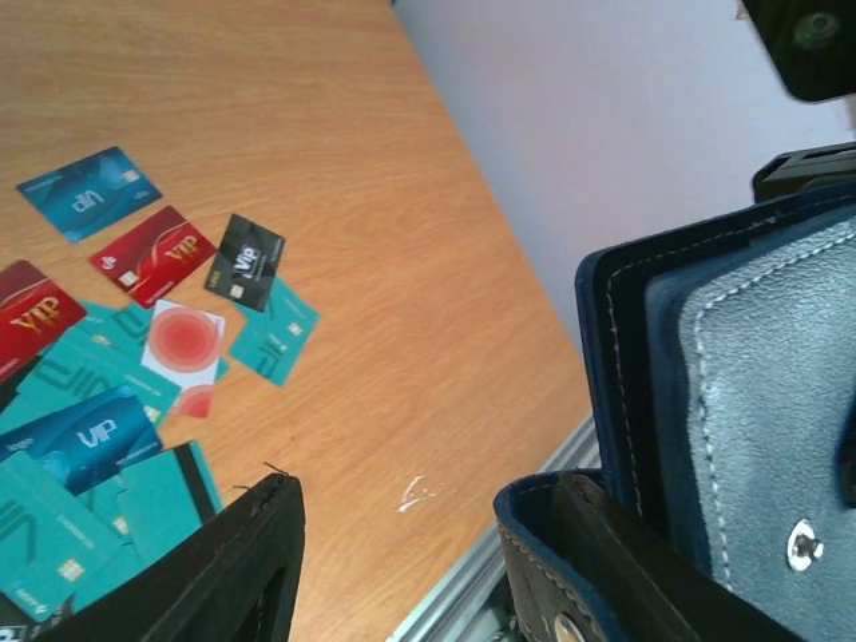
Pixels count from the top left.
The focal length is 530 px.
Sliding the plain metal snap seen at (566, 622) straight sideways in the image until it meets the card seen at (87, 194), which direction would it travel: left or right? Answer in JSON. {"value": "left"}
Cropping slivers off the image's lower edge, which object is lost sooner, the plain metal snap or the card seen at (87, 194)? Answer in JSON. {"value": "the plain metal snap"}
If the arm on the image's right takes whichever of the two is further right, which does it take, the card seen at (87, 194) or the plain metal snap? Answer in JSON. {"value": "the plain metal snap"}
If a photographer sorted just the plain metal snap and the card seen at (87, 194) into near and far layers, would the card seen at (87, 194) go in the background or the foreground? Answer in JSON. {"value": "the background"}
